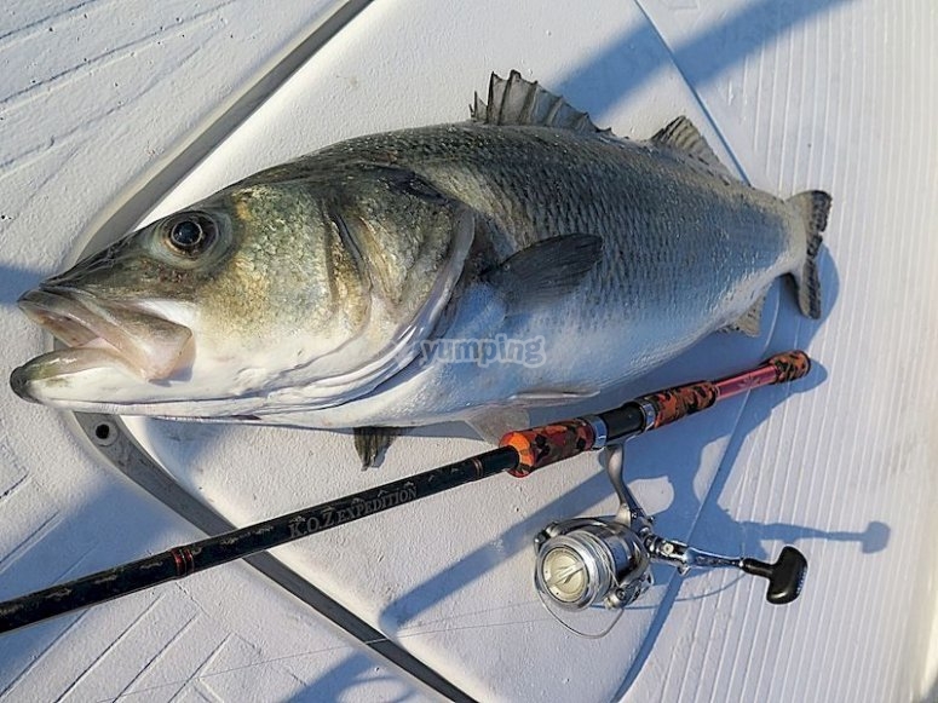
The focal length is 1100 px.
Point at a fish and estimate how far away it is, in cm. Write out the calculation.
Pixel: (427, 277)
Edge pixels: (10, 380), (827, 211)
Span in pixels = sqrt((827 - 10)^2 + (380 - 211)^2) = 834 px
True span ≈ 46.5 cm
Distance = focal length * true span / span in pixels = 1100 * 46.5 / 834 = 61.3 cm
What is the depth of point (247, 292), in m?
0.554
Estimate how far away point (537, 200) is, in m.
0.646
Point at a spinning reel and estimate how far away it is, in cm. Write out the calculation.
Pixel: (631, 555)
Edge pixels: (536, 551), (805, 568)
Span in pixels = sqrt((805 - 536)^2 + (568 - 551)^2) = 270 px
True span ≈ 18.2 cm
Distance = focal length * true span / span in pixels = 1100 * 18.2 / 270 = 74.1 cm
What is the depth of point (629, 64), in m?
0.855
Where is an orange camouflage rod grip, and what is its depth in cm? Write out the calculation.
Pixel: (643, 413)
Edge pixels: (510, 471), (810, 359)
Span in pixels = sqrt((810 - 510)^2 + (471 - 359)^2) = 320 px
True span ≈ 21.9 cm
Distance = focal length * true span / span in pixels = 1100 * 21.9 / 320 = 75.3 cm
